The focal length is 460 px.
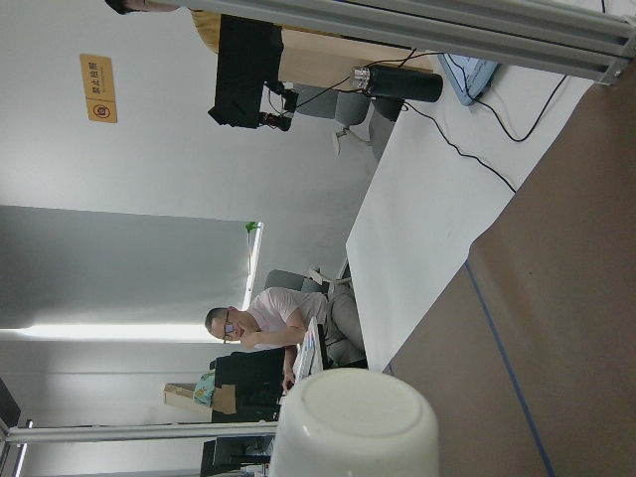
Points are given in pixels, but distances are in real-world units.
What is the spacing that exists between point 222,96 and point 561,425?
1.01 m

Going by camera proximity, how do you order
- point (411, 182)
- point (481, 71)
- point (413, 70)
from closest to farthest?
point (481, 71)
point (413, 70)
point (411, 182)

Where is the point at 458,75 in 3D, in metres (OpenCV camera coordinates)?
(0.305, -0.355, 1.005)

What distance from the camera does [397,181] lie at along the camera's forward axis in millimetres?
1369

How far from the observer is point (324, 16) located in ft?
1.41

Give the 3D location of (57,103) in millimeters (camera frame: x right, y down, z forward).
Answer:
(-1447, -736, 2531)

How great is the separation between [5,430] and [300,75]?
116.7cm

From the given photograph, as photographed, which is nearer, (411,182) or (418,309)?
(418,309)

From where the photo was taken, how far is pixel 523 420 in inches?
25.28

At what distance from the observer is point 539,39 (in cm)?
46.7

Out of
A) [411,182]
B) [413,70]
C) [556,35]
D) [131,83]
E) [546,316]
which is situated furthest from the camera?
[131,83]

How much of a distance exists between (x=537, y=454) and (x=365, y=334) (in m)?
0.95

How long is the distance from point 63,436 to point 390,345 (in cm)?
91.4

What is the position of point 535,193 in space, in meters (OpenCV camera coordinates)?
(0.302, -0.061, 0.642)

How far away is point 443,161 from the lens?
111.0 centimetres

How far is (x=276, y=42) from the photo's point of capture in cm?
109.1

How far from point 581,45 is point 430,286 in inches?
28.87

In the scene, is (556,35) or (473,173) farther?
(473,173)

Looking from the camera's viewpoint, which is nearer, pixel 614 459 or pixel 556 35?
pixel 556 35

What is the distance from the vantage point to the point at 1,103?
249.1 centimetres

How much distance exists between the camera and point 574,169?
1.884 feet

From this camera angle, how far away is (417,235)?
1217 mm

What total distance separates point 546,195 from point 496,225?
0.11 metres
